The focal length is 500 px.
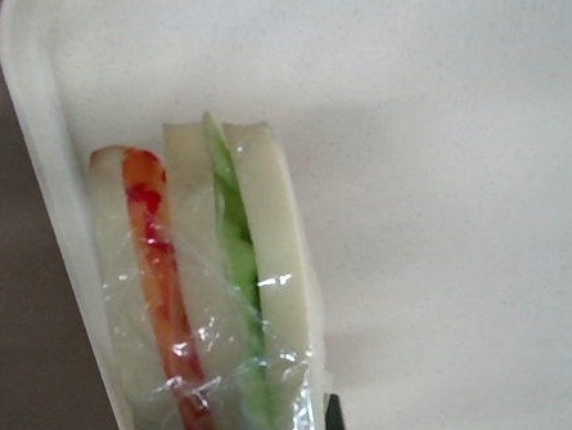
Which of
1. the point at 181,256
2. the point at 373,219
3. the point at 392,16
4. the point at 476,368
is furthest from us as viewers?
the point at 476,368

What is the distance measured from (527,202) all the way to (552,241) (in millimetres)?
21

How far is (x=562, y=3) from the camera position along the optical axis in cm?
17.1

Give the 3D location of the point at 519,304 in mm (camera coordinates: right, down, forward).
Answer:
(98, 38, 204)

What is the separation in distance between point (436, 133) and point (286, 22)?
2.55 inches

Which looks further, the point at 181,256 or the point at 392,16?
the point at 392,16

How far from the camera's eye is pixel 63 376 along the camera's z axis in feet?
0.658

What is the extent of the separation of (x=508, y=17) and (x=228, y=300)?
0.449ft

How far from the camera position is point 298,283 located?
11.0 cm

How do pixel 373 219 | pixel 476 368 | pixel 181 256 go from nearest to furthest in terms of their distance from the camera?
pixel 181 256 < pixel 373 219 < pixel 476 368

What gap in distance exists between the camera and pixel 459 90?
0.177 meters

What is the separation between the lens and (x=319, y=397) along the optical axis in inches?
4.32

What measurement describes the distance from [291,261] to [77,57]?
106mm

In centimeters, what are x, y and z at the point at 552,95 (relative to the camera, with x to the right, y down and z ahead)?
(9.5, -4.2, 18.0)

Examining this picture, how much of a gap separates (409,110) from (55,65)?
11.8 cm

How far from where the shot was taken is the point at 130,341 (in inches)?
4.29

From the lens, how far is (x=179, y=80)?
6.70 inches

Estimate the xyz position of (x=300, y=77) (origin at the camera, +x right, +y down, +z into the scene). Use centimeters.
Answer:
(0.5, -4.6, 17.3)

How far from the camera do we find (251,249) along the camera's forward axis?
11.4 centimetres

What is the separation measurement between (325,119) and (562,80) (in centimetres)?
8.5

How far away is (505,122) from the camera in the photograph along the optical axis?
182mm

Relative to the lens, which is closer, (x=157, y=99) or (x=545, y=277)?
(x=157, y=99)

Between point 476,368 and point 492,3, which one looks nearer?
point 492,3
